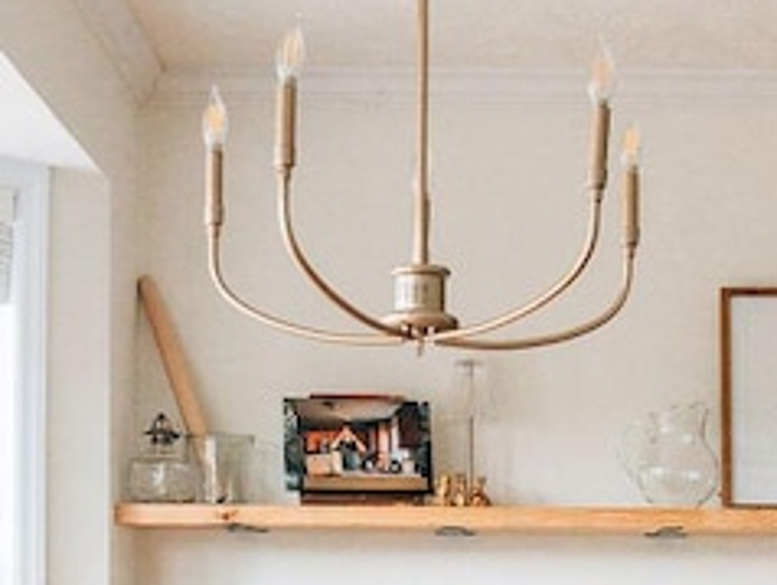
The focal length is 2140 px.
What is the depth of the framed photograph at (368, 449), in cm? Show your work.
Endpoints: (283, 449), (433, 449)
Real size: about 33.7 cm
Apparent size = 433 - 283 = 150 px
Depth = focal length * real size / apparent size = 2140 * 33.7 / 150 = 480.8 cm
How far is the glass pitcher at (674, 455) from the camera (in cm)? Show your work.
Endpoints: (674, 403), (674, 507)
Real size: about 23.1 cm
Apparent size = 507 - 403 = 104 px
Depth = focal length * real size / apparent size = 2140 * 23.1 / 104 = 475.3 cm
